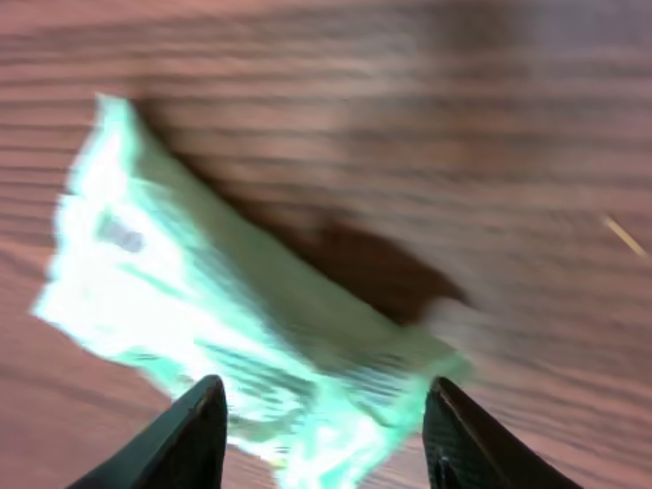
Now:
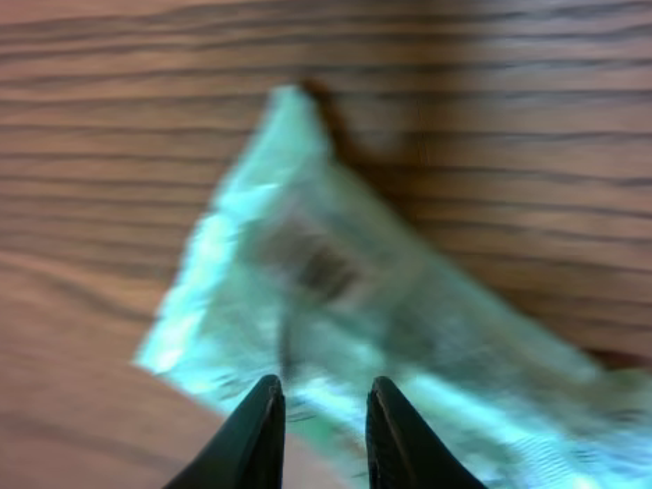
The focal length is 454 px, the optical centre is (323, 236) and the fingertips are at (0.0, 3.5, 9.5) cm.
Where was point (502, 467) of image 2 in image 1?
[303, 398]
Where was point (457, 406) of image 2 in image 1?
[258, 349]
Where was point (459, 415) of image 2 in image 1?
[264, 356]
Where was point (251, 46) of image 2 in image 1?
[102, 61]
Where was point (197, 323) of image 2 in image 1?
[74, 284]
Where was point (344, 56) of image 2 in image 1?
[170, 69]
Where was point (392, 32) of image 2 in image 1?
[203, 50]
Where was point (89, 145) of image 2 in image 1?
out of view
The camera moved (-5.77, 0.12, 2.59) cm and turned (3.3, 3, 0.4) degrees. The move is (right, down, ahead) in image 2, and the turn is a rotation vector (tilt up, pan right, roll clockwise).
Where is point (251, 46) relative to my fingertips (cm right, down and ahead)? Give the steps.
Match in image 1: (102, 61)
Lens distortion: small
Without the rotation = (102, 61) rotated by (-3.3, -3, -0.4) degrees = (76, 88)
Parallax in x = 76 - 251 = -175 px
Pixels from centre = 76 - 323 = -247 px
Depth = (focal length × move right - pixels from centre × move ahead) / parallax = (454 × (-5.77) - (-247) × 2.59) / (-175) = (-2619.58 - (-639.73)) / (-175) = -1979.85 / (-175) = 11.3 cm
Right of the camera = (x - centre x) × depth / focal length = (251 - 323) × 11.3 / 454 = -1.8 cm
Down from the camera = (y - centre y) × depth / focal length = (46 - 236) × 11.3 / 454 = -4.7 cm
From the fingertips = (right, down, depth) - fingertips = (-1.8, -4.7, 11.3) - (0.0, 3.5, 9.5) = (-1.8, -8.2, 1.8) cm
If I closed now, would that point be between the fingertips? no
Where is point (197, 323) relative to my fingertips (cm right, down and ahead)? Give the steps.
Match in image 1: (74, 284)
Lens distortion: small
Without the rotation = (74, 284) rotated by (-3.3, -3, -0.4) degrees = (40, 314)
Parallax in x = 40 - 197 = -157 px
Pixels from centre = 40 - 323 = -283 px
Depth = (focal length × move right - pixels from centre × move ahead) / parallax = (454 × (-5.77) - (-283) × 2.59) / (-157) = (-2619.58 - (-732.97)) / (-157) = -1886.61 / (-157) = 12.0 cm
Right of the camera = (x - centre x) × depth / focal length = (197 - 323) × 12.0 / 454 = -3.3 cm
Down from the camera = (y - centre y) × depth / focal length = (323 - 236) × 12.0 / 454 = 2.3 cm
From the fingertips = (right, down, depth) - fingertips = (-3.3, 2.3, 12.0) - (0.0, 3.5, 9.5) = (-3.3, -1.2, 2.5) cm
If I closed now, would that point be between the fingertips? no
